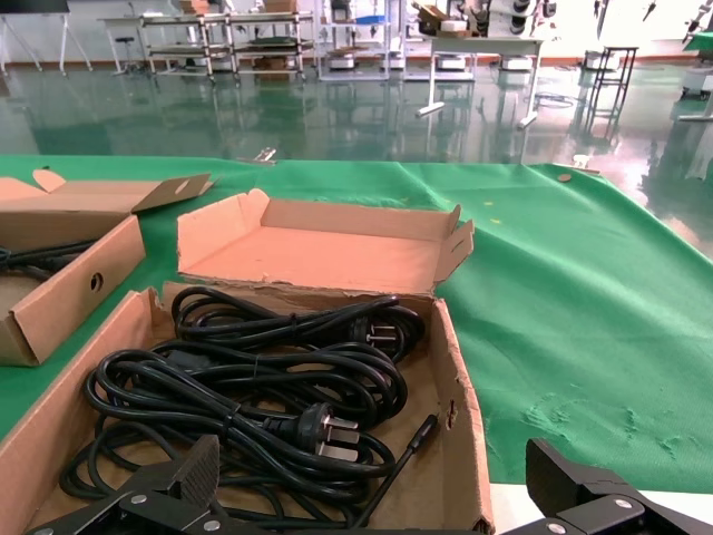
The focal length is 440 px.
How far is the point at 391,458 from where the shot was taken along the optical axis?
0.856 feet

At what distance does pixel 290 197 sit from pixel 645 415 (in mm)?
471

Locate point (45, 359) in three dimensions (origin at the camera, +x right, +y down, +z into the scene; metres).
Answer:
(-0.252, 0.072, 0.347)

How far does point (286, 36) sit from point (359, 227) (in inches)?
173.83

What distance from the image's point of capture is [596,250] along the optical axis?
0.480 meters

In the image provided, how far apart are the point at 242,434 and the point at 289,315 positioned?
105 millimetres

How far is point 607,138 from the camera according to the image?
2908 mm

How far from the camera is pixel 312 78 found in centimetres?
445.3

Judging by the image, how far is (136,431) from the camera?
11.18 inches

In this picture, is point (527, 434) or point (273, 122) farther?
point (273, 122)

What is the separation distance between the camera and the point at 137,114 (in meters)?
3.558

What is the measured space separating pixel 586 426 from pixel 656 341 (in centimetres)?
12.4

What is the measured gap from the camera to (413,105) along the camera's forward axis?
11.799ft

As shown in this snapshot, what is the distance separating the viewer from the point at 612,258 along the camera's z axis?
0.466 m

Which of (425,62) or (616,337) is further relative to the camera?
(425,62)

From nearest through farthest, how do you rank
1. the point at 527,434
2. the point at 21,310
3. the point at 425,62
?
the point at 527,434 → the point at 21,310 → the point at 425,62

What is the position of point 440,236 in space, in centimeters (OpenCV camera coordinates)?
(9.3, -3.7, 49.7)

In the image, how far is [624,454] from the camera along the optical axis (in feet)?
0.883

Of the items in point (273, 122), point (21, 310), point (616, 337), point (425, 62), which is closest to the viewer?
point (21, 310)

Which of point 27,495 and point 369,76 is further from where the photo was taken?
point 369,76

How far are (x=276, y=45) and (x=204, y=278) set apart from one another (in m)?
4.379

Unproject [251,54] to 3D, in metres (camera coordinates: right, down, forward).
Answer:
(-1.047, -2.099, 4.220)

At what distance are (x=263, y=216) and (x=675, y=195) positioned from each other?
2389mm
